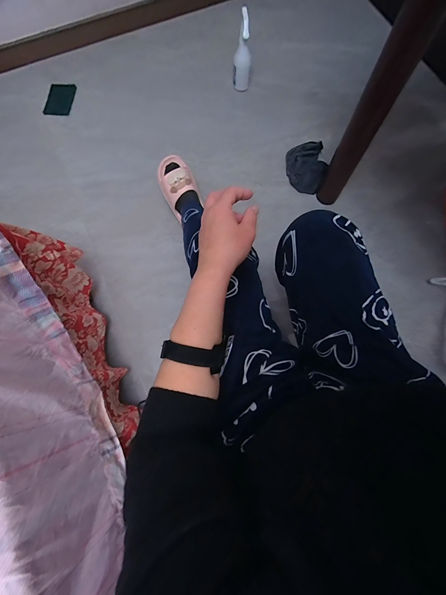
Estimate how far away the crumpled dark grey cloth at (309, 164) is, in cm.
95.1
